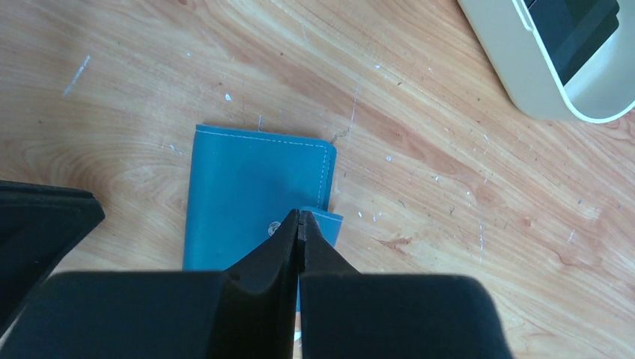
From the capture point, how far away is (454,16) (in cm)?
19.8

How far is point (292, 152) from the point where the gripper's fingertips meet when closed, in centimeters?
4.3

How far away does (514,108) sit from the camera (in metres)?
0.224

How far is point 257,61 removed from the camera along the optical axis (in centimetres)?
17.4

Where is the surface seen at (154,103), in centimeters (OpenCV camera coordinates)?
(-8.2, -3.8, 16.5)

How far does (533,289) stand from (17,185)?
13.56 inches

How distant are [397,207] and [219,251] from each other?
116 millimetres

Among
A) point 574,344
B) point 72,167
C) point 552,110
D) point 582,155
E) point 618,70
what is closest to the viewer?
point 72,167

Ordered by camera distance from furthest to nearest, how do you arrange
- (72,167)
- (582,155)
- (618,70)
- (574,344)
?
(574,344) → (582,155) → (618,70) → (72,167)

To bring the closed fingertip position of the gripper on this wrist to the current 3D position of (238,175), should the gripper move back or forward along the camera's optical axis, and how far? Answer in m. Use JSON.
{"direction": "forward", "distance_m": 0.024}

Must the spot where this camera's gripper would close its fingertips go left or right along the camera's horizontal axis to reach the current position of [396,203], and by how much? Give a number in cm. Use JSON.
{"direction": "right", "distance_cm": 6.0}

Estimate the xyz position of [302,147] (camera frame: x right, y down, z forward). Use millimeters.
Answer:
(-6, -16, 177)

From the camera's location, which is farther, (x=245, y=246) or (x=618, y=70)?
(x=618, y=70)

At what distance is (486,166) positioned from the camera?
22.7 centimetres

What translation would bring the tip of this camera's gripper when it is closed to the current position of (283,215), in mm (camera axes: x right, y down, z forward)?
(-12, 2, 32)

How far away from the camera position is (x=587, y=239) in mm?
269

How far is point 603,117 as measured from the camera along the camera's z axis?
189 millimetres

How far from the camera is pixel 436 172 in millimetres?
217

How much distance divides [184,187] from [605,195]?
1.065 ft

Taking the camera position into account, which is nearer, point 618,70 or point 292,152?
point 292,152

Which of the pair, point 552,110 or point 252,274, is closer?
point 252,274

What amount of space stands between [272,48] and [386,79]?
7.0 centimetres

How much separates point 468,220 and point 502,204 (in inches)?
1.19

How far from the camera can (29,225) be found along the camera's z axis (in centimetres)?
12.7

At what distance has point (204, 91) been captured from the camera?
0.170 metres

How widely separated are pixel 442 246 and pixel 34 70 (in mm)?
257

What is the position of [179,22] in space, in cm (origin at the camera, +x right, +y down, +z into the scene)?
(-6.8, -7.8, 16.1)
